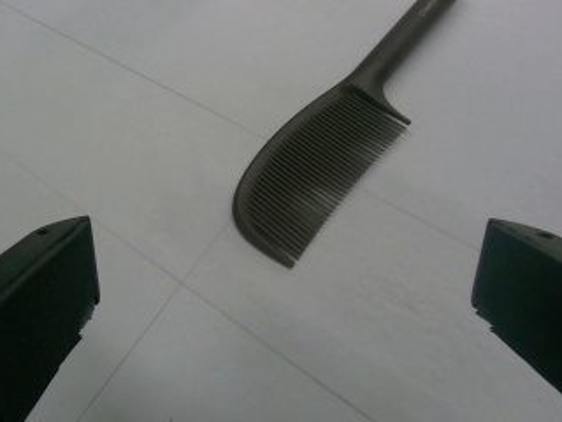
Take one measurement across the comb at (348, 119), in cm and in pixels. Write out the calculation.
Real span ≈ 4.8 cm
Opposite edges: (320, 96), (385, 150)
Span in the image = √((385 - 320)² + (150 - 96)²) = 85 px
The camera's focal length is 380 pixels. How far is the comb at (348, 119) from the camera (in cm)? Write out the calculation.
Distance from the camera = focal length · real span / span in the image = 380 · 4.8 / 85 = 21.5 cm
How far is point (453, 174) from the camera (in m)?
0.200
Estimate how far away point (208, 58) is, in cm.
25.0
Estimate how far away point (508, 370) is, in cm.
16.1
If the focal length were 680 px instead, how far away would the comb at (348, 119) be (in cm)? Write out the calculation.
Distance from the camera = focal length · real span / span in the image = 680 · 4.8 / 85 = 38.4 cm
